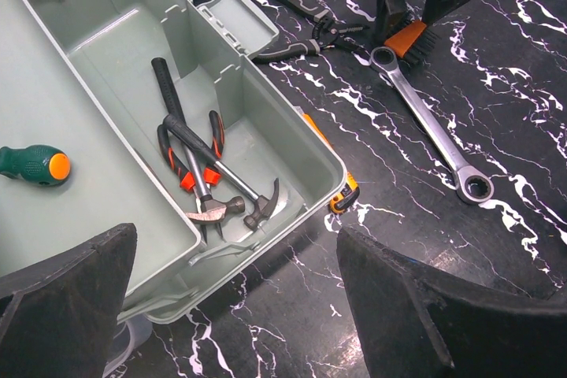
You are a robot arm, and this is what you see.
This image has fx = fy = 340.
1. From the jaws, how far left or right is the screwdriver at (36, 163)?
Left 0.163 meters
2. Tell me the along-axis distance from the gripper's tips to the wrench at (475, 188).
0.173 meters
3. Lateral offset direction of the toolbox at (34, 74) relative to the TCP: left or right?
Left
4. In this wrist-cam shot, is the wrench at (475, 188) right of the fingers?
Yes
